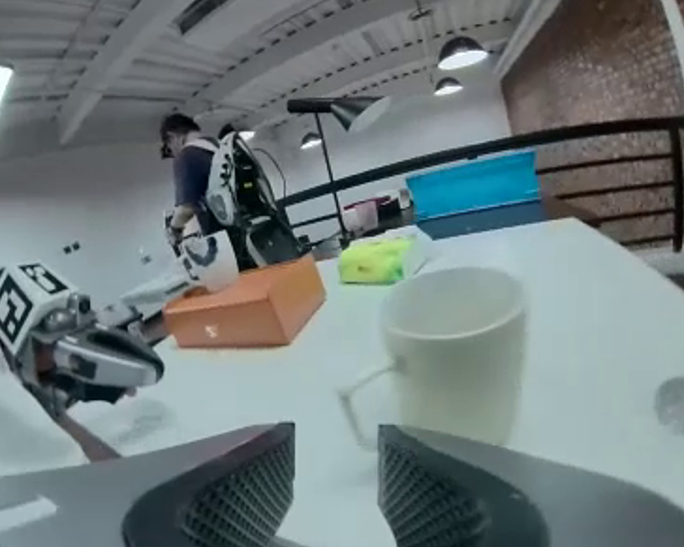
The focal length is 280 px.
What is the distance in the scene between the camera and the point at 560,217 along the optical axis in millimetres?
558

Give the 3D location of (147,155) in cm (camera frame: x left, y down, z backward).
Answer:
(294.4, -185.0, -366.6)

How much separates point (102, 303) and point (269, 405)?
4.042 meters

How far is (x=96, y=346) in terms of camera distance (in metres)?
0.218

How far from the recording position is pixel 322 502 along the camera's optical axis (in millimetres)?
148

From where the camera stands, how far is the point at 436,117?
4.976 m

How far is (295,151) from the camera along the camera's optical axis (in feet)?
18.388

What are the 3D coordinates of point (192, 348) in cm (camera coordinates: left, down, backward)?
(25.0, 12.5, -43.2)

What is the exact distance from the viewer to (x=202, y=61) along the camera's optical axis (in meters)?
2.886

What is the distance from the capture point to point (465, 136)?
196.12 inches

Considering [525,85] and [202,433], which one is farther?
[525,85]

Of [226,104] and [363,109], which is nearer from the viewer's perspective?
[363,109]

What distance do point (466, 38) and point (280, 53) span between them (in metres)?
2.255

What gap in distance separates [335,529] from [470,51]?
11.330 feet

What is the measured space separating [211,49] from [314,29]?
1352 mm

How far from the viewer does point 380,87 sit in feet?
16.357

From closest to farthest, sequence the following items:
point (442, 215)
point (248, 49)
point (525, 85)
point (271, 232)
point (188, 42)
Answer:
point (442, 215) < point (271, 232) < point (188, 42) < point (248, 49) < point (525, 85)
